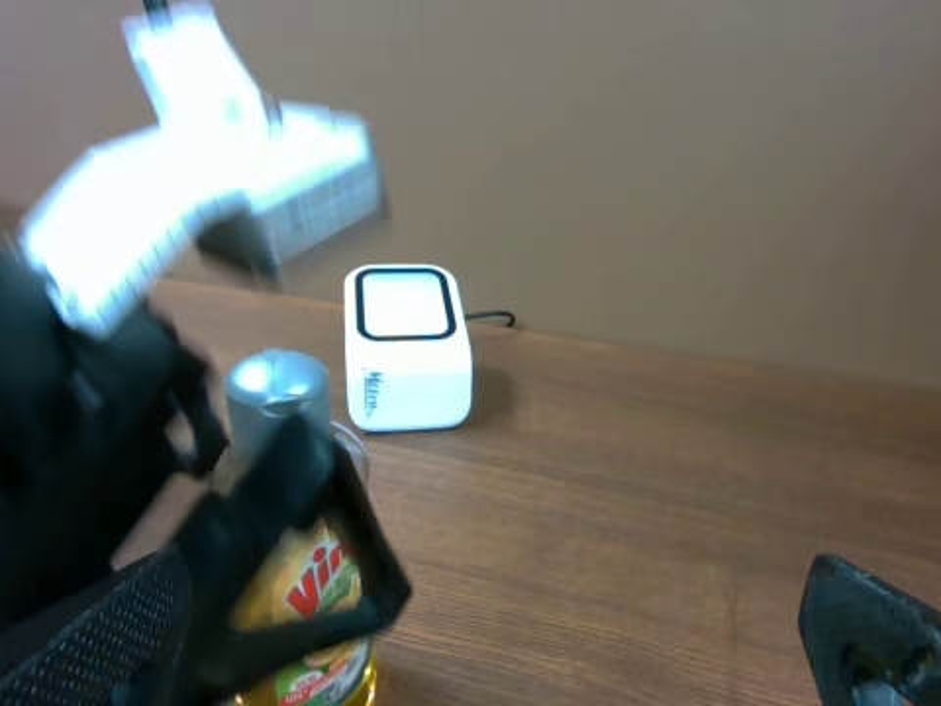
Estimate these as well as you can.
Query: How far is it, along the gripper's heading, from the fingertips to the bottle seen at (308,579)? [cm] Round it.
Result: 8 cm from the fingertips.
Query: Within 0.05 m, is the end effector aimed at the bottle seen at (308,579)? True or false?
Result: False
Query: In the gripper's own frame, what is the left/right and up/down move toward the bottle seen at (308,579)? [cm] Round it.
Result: It's 6 cm left and 8 cm down in the gripper's frame.
